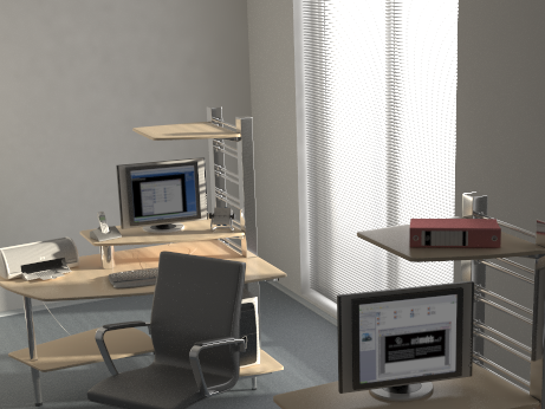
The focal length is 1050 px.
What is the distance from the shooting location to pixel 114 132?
7745 mm

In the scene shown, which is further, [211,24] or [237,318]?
[211,24]

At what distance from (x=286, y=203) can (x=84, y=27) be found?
1.87 metres

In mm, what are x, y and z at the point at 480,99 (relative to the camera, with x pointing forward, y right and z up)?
(5352, 1068, 538)

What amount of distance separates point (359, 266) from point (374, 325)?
3.21m

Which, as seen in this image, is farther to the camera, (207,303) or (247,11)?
(247,11)

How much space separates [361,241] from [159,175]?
1.46 m

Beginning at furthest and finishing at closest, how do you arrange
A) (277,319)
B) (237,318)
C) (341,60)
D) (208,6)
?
(208,6)
(277,319)
(341,60)
(237,318)

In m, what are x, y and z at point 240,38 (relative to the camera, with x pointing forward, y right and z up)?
(8.00, -0.23, 1.24)

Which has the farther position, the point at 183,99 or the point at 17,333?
the point at 183,99

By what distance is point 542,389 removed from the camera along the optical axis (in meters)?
3.74

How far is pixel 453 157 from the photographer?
580 cm

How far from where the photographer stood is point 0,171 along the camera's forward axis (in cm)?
747

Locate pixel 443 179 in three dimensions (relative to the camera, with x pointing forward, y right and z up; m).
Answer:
(5.86, 0.97, 0.14)

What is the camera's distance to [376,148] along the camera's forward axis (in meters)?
6.58

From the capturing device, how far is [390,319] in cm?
375

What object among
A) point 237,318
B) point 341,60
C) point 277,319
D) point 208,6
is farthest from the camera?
point 208,6

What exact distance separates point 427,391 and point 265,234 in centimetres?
443

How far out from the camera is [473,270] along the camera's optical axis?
13.4 feet

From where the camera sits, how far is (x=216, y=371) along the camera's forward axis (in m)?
5.14

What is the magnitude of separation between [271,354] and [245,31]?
2594mm

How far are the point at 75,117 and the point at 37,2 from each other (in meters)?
0.81

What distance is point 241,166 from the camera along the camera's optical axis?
20.2 ft
